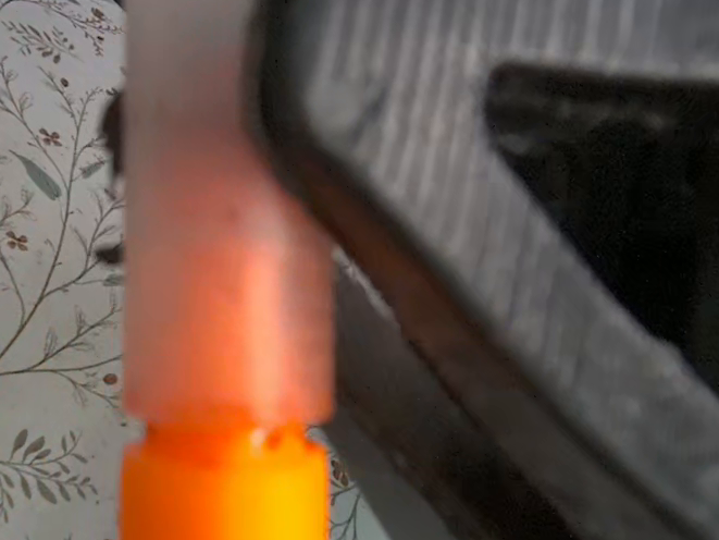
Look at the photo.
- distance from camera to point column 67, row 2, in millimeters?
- The camera is 499 millimeters from point column 67, row 2.
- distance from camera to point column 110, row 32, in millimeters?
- The camera is 514 millimeters from point column 110, row 32.
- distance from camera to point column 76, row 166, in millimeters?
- The camera is 399 millimeters from point column 76, row 166.
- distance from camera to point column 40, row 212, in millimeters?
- The camera is 355 millimeters from point column 40, row 212.
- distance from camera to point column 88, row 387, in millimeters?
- The camera is 311 millimeters from point column 88, row 387.
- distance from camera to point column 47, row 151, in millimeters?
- The camera is 387 millimeters from point column 47, row 151.
